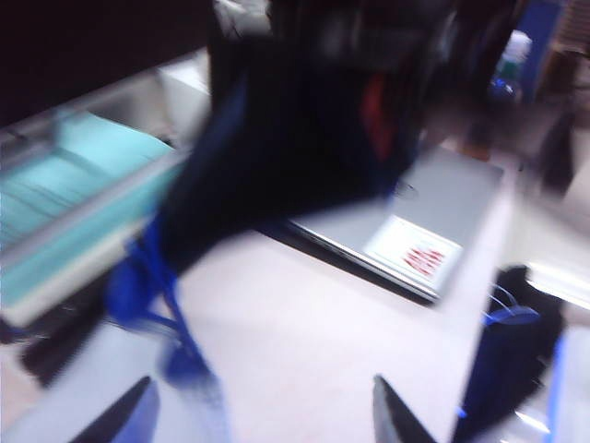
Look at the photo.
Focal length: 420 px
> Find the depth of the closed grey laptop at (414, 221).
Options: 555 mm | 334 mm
555 mm
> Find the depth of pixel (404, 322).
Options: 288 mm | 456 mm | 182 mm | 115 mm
456 mm
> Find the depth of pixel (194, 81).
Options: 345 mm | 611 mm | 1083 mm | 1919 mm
611 mm
